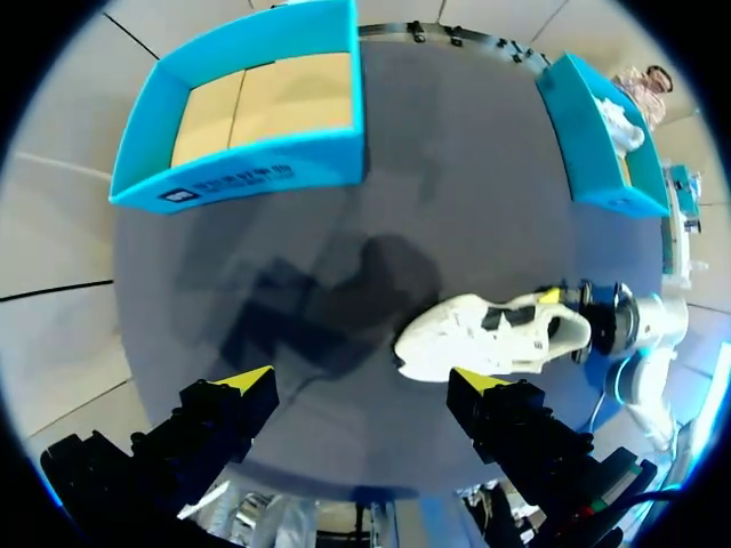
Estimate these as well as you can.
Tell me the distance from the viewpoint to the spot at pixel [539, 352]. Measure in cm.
24.1 centimetres

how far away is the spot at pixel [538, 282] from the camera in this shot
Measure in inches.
13.1 inches

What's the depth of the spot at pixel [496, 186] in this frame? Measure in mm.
321 millimetres

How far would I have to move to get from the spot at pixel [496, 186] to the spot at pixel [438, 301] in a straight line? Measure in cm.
20.7 centimetres

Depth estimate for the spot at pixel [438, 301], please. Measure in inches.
13.2 inches

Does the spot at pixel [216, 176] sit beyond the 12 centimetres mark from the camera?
yes

